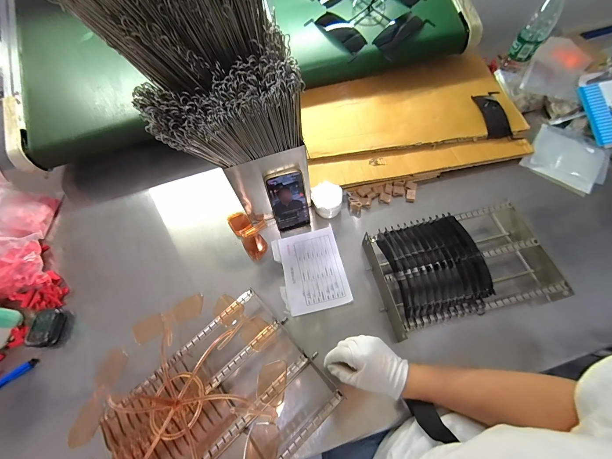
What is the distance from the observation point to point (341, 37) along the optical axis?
0.763 m

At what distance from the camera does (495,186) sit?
26.46 inches

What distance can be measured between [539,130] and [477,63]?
0.254m

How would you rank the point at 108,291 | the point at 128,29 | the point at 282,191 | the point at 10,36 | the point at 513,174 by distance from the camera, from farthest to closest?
1. the point at 10,36
2. the point at 513,174
3. the point at 108,291
4. the point at 282,191
5. the point at 128,29

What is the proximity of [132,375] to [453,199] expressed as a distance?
0.797 m

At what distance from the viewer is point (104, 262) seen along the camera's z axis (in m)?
0.613

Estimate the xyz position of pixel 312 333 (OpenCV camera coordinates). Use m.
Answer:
(0.028, 0.454, 1.170)

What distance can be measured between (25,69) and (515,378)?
4.071 ft

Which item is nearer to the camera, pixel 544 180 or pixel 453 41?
pixel 544 180

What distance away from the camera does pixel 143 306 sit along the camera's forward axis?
1.897ft

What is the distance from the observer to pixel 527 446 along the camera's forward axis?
22.6cm

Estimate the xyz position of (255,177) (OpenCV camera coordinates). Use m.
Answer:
(-0.109, -0.114, 0.581)

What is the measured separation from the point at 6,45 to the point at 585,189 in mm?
1534

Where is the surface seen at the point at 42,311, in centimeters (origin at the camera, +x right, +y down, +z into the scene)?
(-55.4, 17.3, 56.3)

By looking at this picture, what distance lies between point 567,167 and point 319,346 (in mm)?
939

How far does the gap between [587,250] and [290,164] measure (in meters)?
0.719

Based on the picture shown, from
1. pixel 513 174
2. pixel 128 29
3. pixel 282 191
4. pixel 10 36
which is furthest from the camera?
pixel 10 36

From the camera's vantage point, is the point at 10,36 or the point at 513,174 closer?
the point at 513,174

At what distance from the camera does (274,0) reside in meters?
0.779

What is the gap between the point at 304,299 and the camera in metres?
0.541

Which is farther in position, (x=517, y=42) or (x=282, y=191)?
(x=517, y=42)

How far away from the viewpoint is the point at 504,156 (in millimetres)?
649

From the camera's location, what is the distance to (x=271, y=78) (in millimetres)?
363
